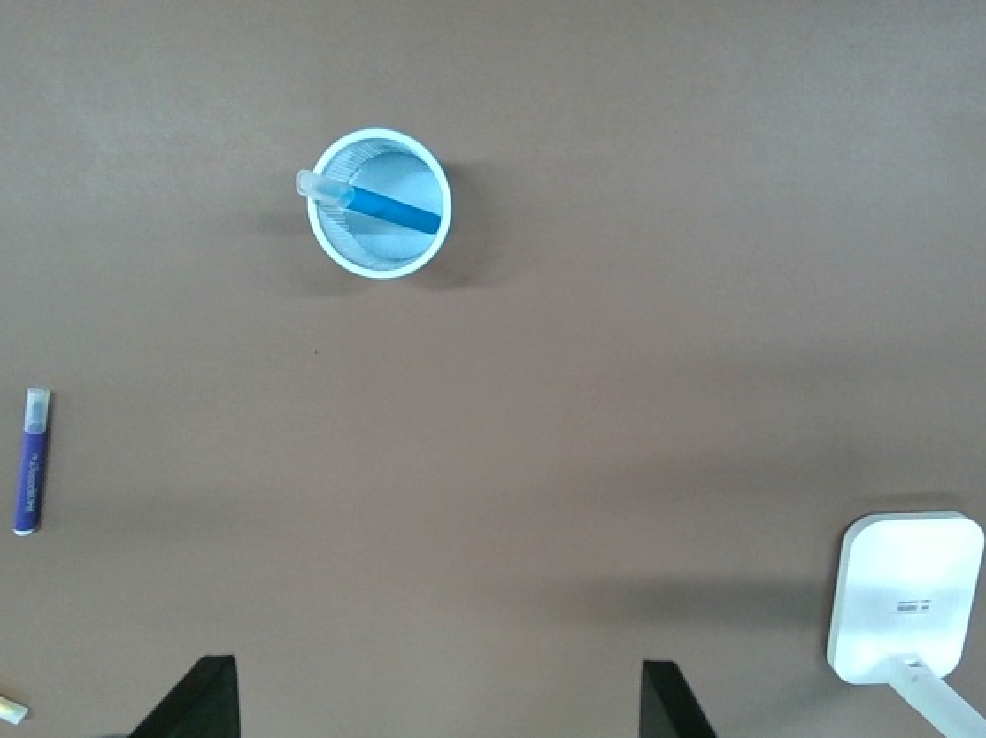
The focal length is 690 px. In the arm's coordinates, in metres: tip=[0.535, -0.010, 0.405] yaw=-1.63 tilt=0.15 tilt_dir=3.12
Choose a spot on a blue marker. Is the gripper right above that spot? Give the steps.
Blue marker: at (390, 207)
Spot straight below the gripper: (469, 368)
Offset right in the image ~ -0.051 m
Offset up in the image ~ 0.123 m
Image right, in the arm's axes = (cos(yaw), sin(yaw)) = (cos(-1.63), sin(-1.63)) = (-0.059, -0.998)
Image up, in the arm's axes = (-sin(yaw), cos(yaw)) = (0.998, -0.059)
Move = offset right * image right + offset up * image up = -0.051 * (-0.059, -0.998) + 0.123 * (0.998, -0.059) = (0.126, 0.044) m
New position = tip + move = (0.535, -0.010) + (0.126, 0.044) = (0.661, 0.034) m
Length of the move = sqrt(0.126**2 + 0.044**2) = 0.133 m
Lined up (within 0.02 m)? 0.133 >= 0.02, so no
